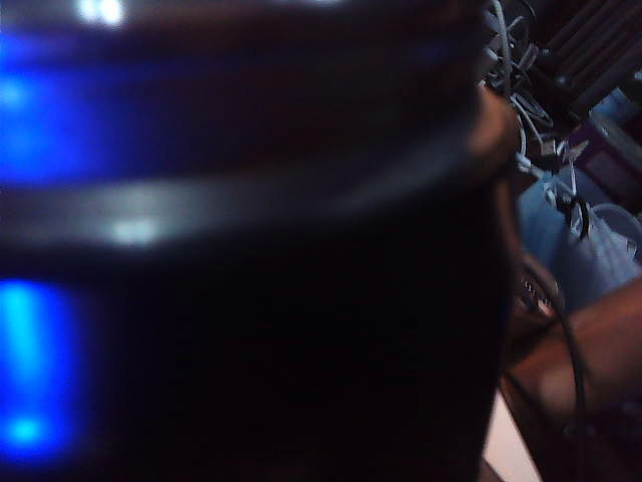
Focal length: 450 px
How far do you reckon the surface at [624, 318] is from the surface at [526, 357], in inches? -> 2.7in
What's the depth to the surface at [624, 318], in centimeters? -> 26.2cm
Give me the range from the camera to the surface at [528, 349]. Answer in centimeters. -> 30.8cm
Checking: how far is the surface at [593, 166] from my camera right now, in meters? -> 0.546m
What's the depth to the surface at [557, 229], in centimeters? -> 36.4cm
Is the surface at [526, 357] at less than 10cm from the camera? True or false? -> false
